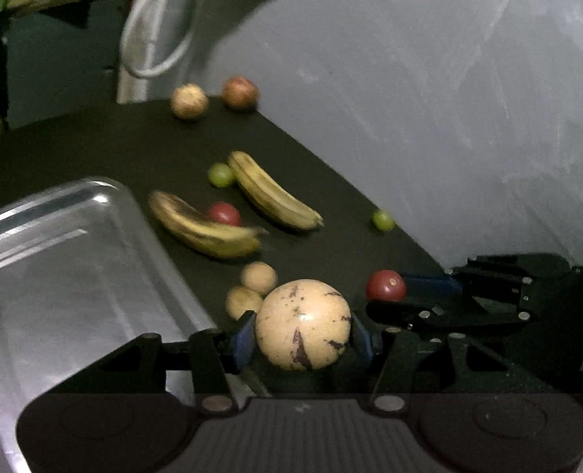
1. Estimate the distance between the camera and point (338, 381).
(A) 0.302 metres
(B) 0.141 metres
(C) 0.207 metres
(D) 0.097 metres
C
2. is point (396, 370) more distant from the lens than point (67, 343)
(A) Yes
(B) No
B
3. For point (390, 26) and point (166, 101), whose distance to the camera is larger?
(A) point (166, 101)
(B) point (390, 26)
A
4. need distance point (67, 343) to point (338, 381)
(A) 0.098 metres
(B) 0.205 metres
B
5. Say the depth of point (426, 284).
(A) 0.423 metres
(B) 0.196 metres
B
6. Say the depth of point (265, 284).
(A) 0.969 metres
(B) 0.224 metres
(C) 0.466 metres
B
